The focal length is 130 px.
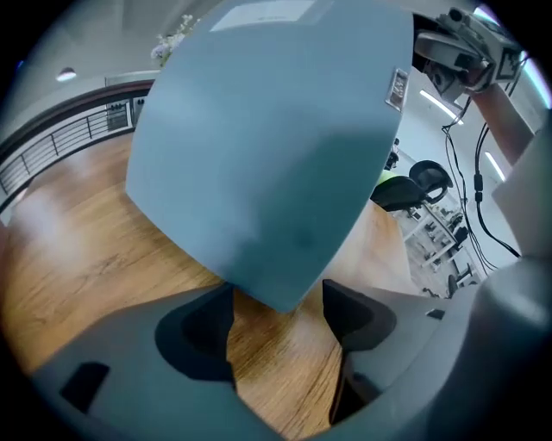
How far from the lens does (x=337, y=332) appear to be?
6.1 centimetres

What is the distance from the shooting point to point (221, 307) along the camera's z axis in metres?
0.067

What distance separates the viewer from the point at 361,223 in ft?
0.861

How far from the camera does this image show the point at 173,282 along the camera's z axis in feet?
0.298

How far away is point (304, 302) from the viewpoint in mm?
121

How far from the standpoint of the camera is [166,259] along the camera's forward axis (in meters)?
0.102

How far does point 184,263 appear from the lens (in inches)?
4.18

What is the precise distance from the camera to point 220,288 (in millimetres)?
71
